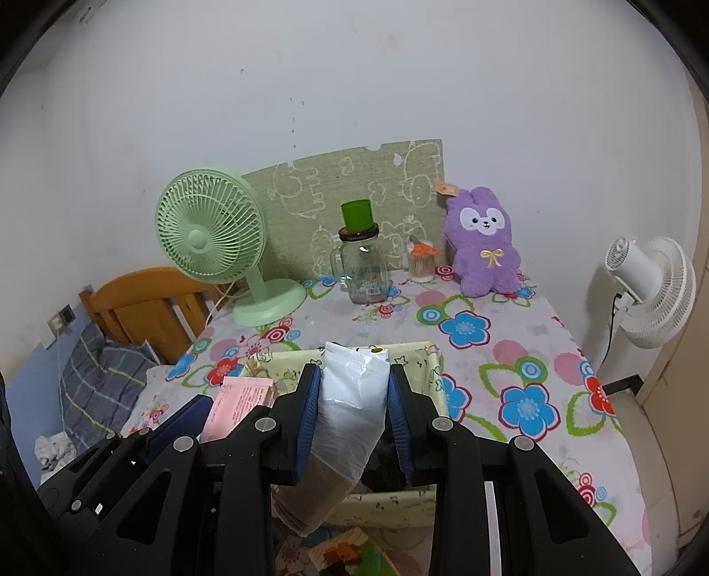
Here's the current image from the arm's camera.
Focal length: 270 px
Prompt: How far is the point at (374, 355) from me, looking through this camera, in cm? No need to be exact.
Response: 11 cm

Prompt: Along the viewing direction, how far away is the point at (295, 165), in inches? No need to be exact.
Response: 21 in

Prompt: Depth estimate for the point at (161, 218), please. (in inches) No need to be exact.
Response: 15 in

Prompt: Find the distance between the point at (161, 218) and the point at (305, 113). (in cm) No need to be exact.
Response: 35 cm

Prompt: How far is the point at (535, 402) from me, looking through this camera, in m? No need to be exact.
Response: 0.26 m

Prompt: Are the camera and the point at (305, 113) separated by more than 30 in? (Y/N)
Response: N

